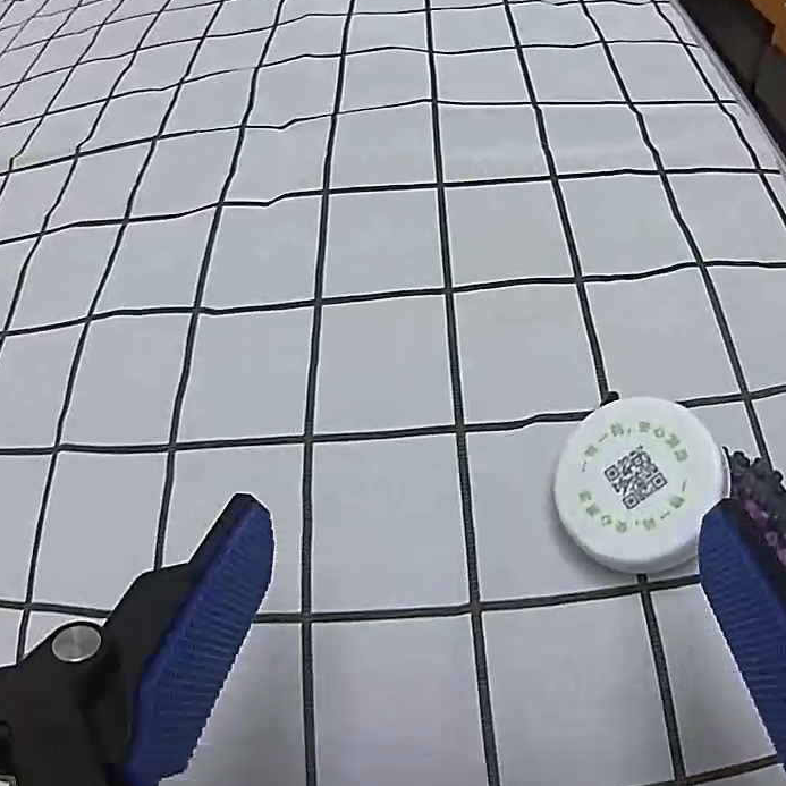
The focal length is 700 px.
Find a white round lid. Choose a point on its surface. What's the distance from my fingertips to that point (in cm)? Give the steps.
Where the fingertips would meet: at (486, 506), depth ≈ 13.1 cm
White round lid: at (641, 474), depth ≈ 14.6 cm
Forward = object depth - fingertip depth = 14.6 - 13.1 = 1.5 cm
Right of the fingertips ≈ 3.3 cm
Down from the fingertips ≈ -0.2 cm
Straight-line distance = √(forward² + right² + down²) = √(1.5² + 3.3² + (-0.2)²) = 3.6 cm
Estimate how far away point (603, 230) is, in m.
0.220
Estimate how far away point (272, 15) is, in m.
0.324
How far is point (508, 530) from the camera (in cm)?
15.9
